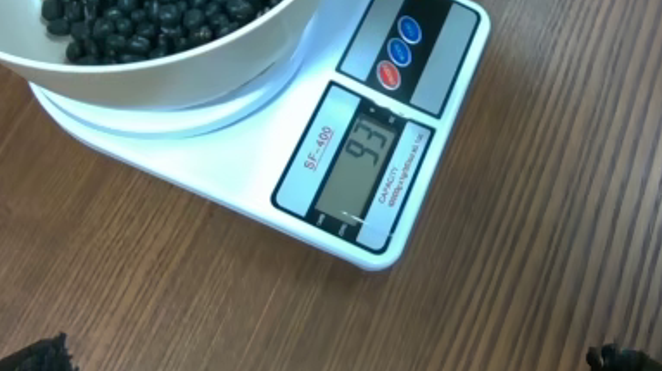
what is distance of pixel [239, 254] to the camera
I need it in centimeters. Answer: 26.4 centimeters
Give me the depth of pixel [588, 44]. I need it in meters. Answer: 0.304 meters
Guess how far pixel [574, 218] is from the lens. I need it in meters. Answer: 0.271 meters
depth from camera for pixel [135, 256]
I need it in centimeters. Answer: 26.3 centimeters
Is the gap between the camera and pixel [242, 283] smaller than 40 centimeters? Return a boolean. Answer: true
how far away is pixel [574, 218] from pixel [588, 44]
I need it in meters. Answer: 0.103 meters
